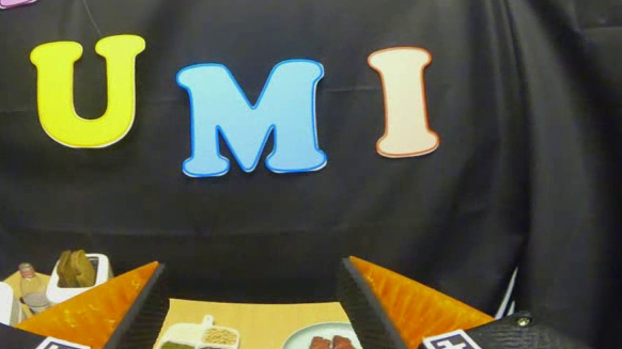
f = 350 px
The z-distance from the camera to the point at column 358, row 30 is 75.7 cm.
The depth of the point at column 395, row 91 is 78.6 cm.
The direct distance between the point at column 165, row 93 and the point at column 289, row 122 works out to 29.6 cm.
In this image, the depth of the point at column 470, row 46 is roughly 79.9 cm.
The picture puts the point at column 207, row 160 at a depth of 76.7 cm.
